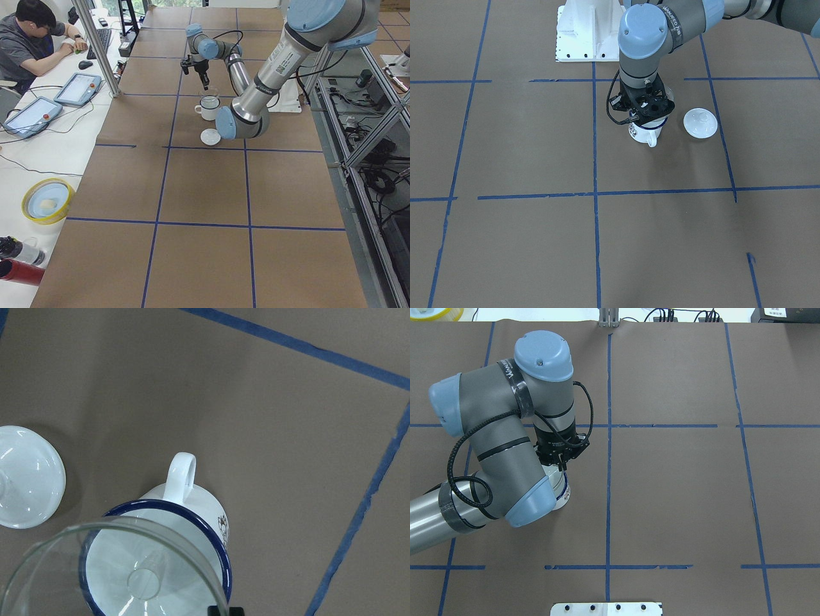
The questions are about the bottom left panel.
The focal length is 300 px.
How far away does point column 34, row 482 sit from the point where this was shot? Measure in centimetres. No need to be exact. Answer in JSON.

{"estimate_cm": 30}

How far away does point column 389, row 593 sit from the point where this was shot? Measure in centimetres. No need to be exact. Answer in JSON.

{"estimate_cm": 29}

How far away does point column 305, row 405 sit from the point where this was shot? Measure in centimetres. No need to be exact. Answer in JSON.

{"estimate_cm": 27}

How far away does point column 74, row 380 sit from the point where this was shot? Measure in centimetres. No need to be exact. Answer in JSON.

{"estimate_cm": 29}

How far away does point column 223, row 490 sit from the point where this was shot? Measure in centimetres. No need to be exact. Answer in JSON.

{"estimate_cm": 29}

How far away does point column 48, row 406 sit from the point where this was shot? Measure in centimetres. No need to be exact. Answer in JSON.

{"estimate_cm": 30}

